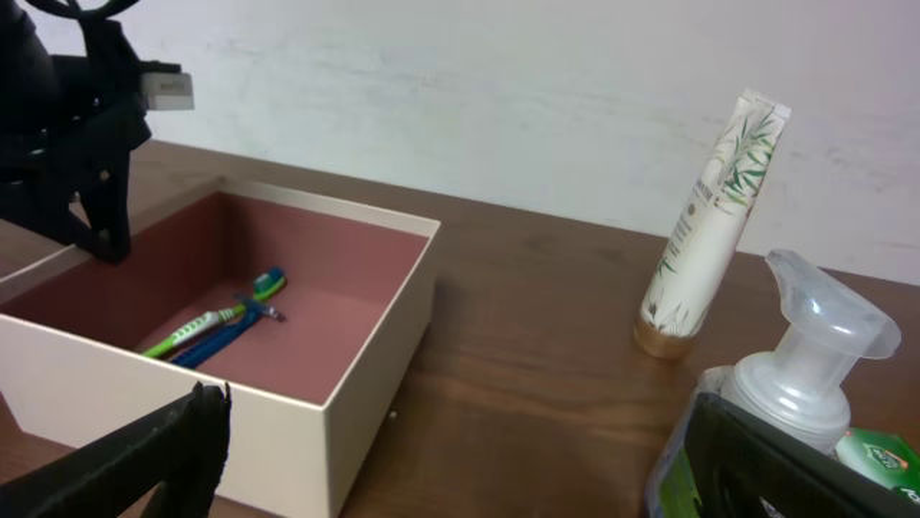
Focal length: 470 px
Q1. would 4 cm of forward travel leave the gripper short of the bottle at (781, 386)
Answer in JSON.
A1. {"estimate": true}

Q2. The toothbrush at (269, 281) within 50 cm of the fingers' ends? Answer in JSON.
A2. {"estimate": true}

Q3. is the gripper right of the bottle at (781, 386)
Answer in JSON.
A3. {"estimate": false}

